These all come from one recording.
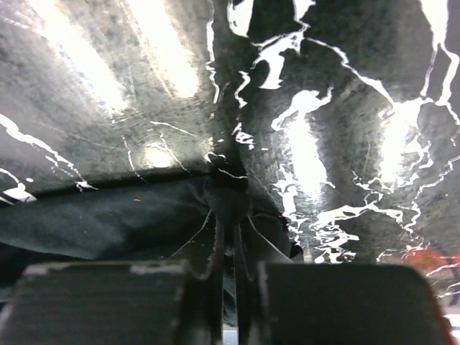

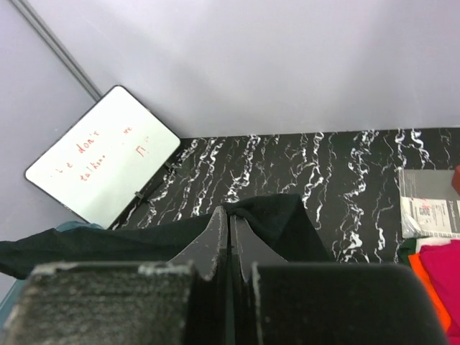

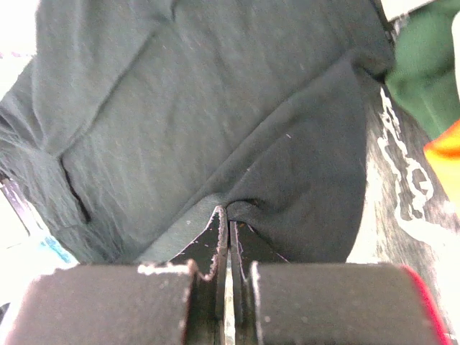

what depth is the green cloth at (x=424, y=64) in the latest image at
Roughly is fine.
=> Approximately 5 in.
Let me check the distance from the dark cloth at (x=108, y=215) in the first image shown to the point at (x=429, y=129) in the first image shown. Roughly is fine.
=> ~6 in
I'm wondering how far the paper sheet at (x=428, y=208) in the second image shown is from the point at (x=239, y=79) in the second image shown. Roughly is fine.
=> My estimate is 23 in.
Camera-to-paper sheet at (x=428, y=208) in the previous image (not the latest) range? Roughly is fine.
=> Close to 24 in.
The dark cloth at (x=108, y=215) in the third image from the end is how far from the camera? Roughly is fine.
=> It's about 6 in away.
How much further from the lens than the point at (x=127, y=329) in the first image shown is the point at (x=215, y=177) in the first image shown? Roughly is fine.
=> My estimate is 4 in.
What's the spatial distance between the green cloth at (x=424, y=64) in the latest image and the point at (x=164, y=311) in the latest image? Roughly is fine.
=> Straight line: 6 in.
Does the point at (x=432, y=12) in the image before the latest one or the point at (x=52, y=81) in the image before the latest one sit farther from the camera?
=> That would be the point at (x=52, y=81) in the image before the latest one.
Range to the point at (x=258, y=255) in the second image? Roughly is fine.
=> Around 3 in.
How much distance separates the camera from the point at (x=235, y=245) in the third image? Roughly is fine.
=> It's 4 in away.
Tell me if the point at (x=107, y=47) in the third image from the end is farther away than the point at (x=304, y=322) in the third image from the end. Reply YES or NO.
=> YES
